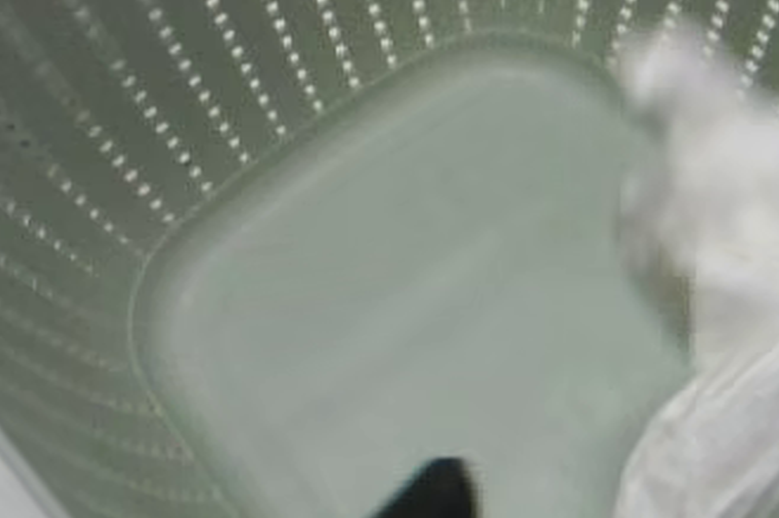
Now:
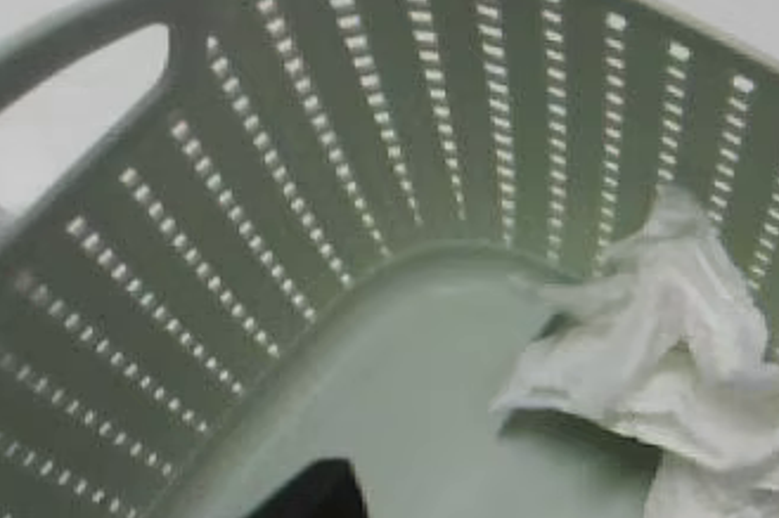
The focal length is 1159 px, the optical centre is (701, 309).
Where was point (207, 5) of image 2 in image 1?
out of view
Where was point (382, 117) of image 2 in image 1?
out of view
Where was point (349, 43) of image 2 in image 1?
out of view
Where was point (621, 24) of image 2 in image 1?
out of view
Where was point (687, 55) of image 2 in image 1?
out of view
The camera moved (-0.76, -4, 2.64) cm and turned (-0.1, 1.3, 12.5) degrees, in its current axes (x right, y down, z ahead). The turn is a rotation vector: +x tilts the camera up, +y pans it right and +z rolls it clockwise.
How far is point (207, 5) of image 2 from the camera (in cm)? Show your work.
Same point in image 1: out of view, so can't triangulate
Depth ≈ 17.0 cm
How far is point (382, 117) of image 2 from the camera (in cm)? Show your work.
Same point in image 1: out of view, so can't triangulate
Depth ≈ 21.0 cm
